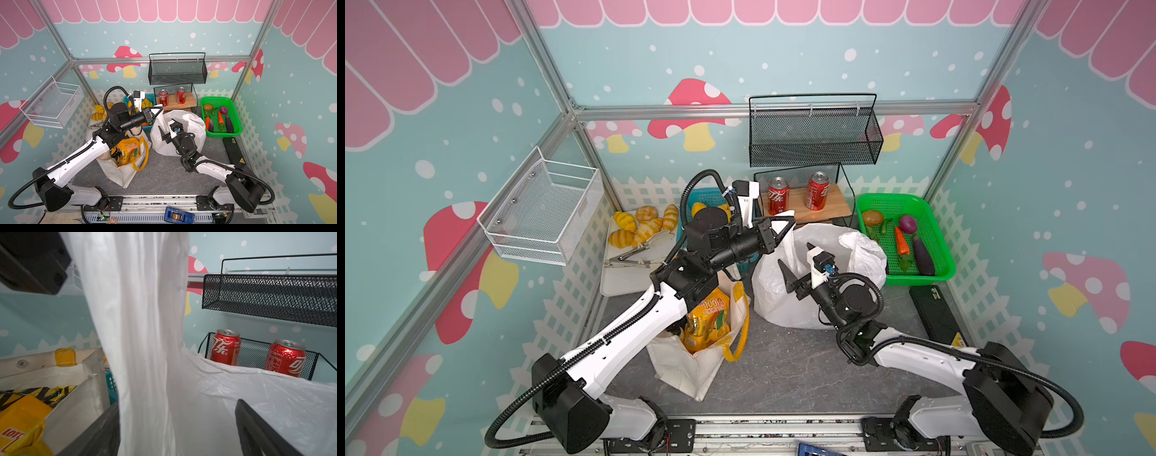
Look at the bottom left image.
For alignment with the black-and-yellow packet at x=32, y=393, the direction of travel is left.
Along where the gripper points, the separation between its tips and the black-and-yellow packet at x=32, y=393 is 122 millimeters.
